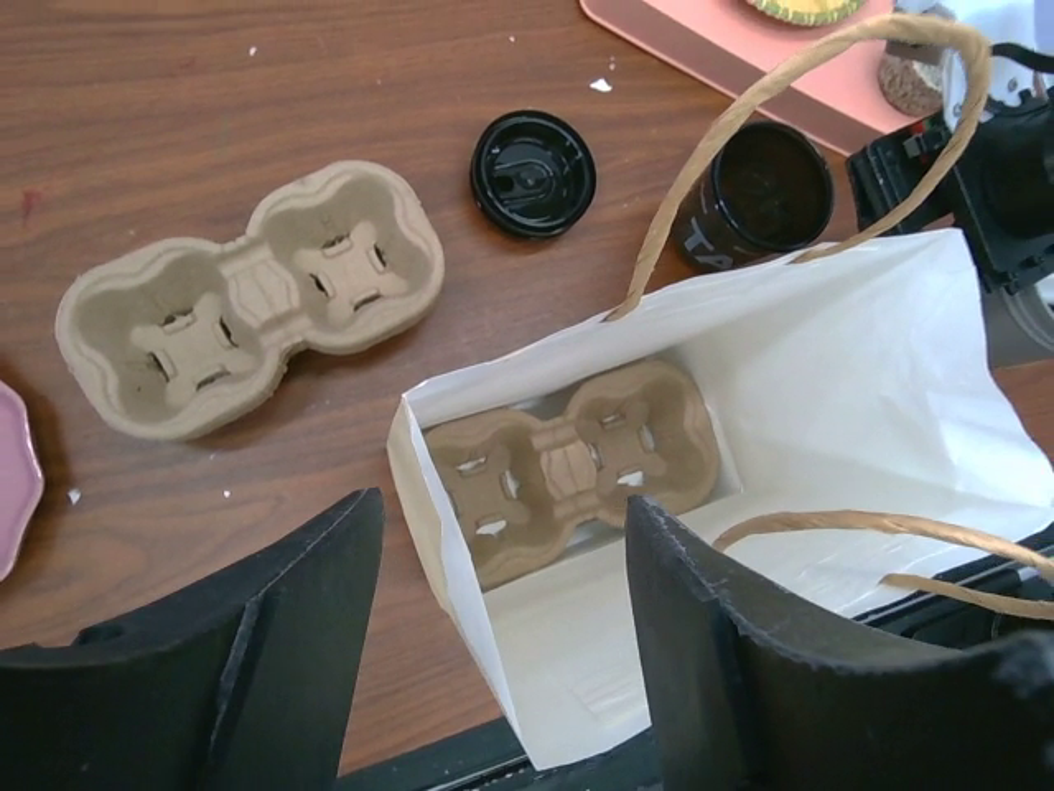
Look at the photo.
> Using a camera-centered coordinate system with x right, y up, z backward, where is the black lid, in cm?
(-0.4, 17.2, -46.5)
